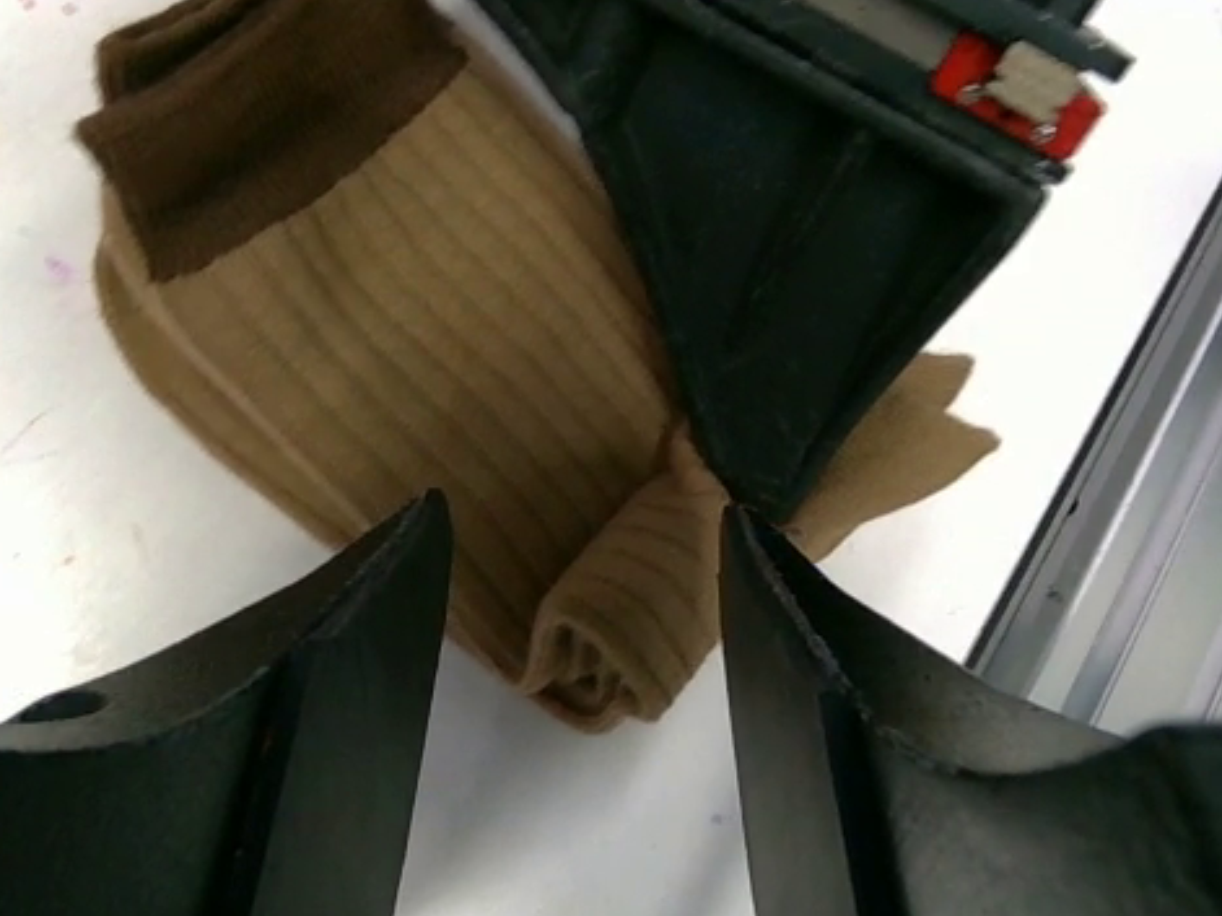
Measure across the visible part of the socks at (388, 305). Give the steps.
Physical size: about 13.6 cm
Edges: (151, 18), (694, 674)
Size in pixels = sqrt((694 - 151)^2 + (674 - 18)^2) = 852 px
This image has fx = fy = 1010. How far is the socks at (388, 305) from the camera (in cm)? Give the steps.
Distance from the camera = focal length * physical size / size in pixels = 1010 * 13.6 / 852 = 16.1 cm
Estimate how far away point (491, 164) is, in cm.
18.2
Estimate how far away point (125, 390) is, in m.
0.17
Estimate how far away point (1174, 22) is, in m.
0.28
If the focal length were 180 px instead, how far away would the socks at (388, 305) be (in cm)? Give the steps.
Distance from the camera = focal length * physical size / size in pixels = 180 * 13.6 / 852 = 2.9 cm
